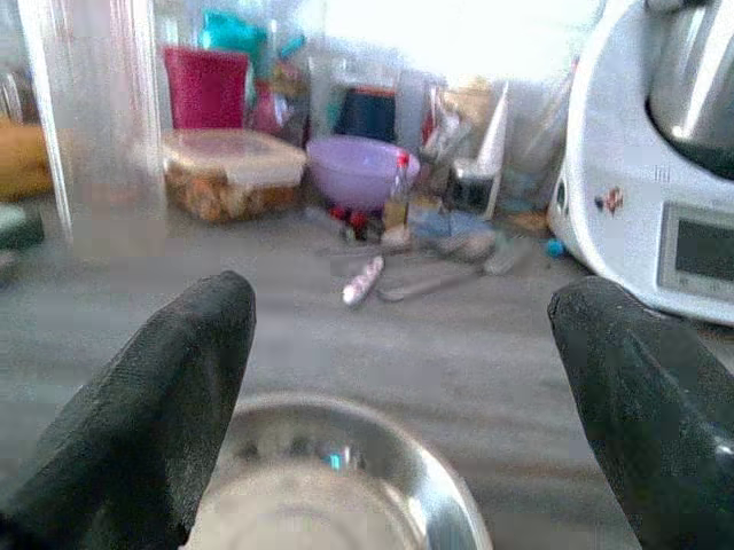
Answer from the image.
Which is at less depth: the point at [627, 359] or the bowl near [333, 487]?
the point at [627, 359]
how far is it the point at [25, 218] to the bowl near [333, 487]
approximately 330 millimeters
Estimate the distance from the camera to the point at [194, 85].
approximately 529 millimeters
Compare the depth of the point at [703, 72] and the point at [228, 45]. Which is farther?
the point at [228, 45]
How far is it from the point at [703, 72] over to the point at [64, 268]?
approximately 561 millimeters
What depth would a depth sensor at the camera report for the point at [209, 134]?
approximately 495 millimeters
